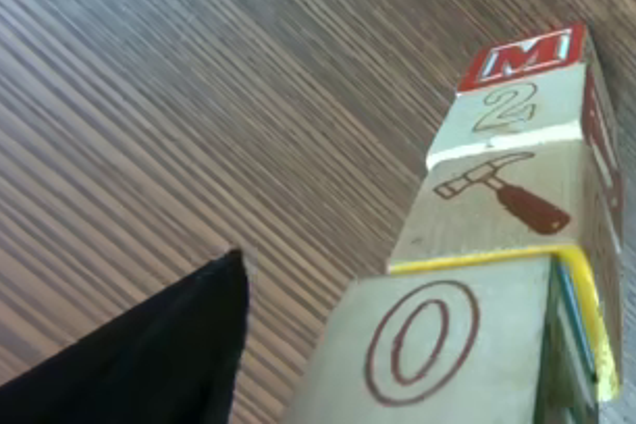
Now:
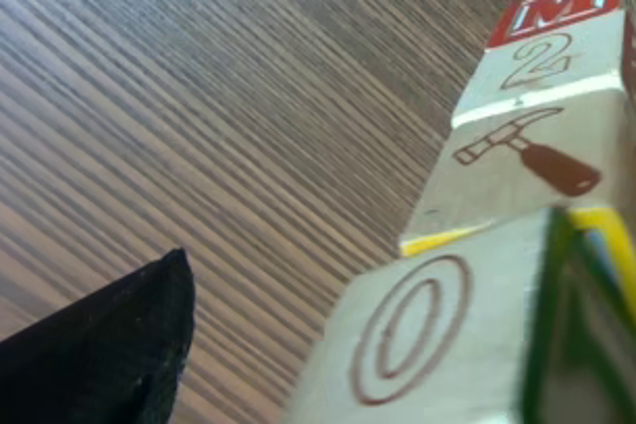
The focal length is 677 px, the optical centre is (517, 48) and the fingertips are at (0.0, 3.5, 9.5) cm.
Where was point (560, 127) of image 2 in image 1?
[531, 171]
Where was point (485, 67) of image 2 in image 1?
[457, 110]
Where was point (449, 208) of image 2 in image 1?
[433, 239]
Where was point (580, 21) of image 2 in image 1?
[545, 72]
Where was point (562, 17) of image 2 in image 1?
[527, 66]
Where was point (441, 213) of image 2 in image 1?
[426, 242]
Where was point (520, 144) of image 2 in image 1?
[496, 184]
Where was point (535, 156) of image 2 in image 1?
[510, 196]
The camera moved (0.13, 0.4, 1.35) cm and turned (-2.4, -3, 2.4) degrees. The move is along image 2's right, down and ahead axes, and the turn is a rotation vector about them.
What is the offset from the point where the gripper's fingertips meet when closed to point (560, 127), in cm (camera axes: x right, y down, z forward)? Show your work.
Same point in image 1: (531, 171)
Lens distortion: small
With the camera's turn undone = (531, 171) rotated by (2.4, 3, -2.4) degrees = (571, 141)
Disparity in y = 141 − 127 = 14 px
Pixels from centre = 141 − 48 = 93 px
Depth = (focal length × move down − pixels from centre × move ahead) ÷ disparity = (677 × 0.4 − 93 × 1.35) ÷ 14 = (270.8 − 125.55) ÷ 14 = 145.25 ÷ 14 = 10.4 cm
Right of the camera = (x − centre x) × depth ÷ focal length = (560 − 517) × 10.4 ÷ 677 = 0.7 cm
Down from the camera = (y − centre y) × depth ÷ focal length = (127 − 48) × 10.4 ÷ 677 = 1.2 cm
Offset = (right, down, depth) − fingertips = (0.7, 1.2, 10.4) − (0.0, 3.5, 9.5) = (0.7, -2.3, 0.9) cm
Would closing now pinch that exact spot? no
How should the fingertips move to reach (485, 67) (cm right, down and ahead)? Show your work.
Same point in image 1: (457, 110)
Lens distortion: small
With the camera's turn undone = (457, 110) rotated by (2.4, 3, -2.4) degrees = (495, 83)
Disparity in y = 83 − 67 = 16 px
Pixels from centre = 83 − 48 = 35 px
Depth = (focal length × move down − pixels from centre × move ahead) ÷ disparity = (677 × 0.4 − 35 × 1.35) ÷ 16 = (270.8 − 47.25) ÷ 16 = 223.55 ÷ 16 = 14.0 cm
Right of the camera = (x − centre x) × depth ÷ focal length = (485 − 517) × 14.0 ÷ 677 = -0.7 cm
Down from the camera = (y − centre y) × depth ÷ focal length = (67 − 48) × 14.0 ÷ 677 = 0.4 cm
Offset = (right, down, depth) − fingertips = (-0.7, 0.4, 14.0) − (0.0, 3.5, 9.5) = (-0.7, -3.1, 4.5) cm
Would closing now pinch that exact spot? no
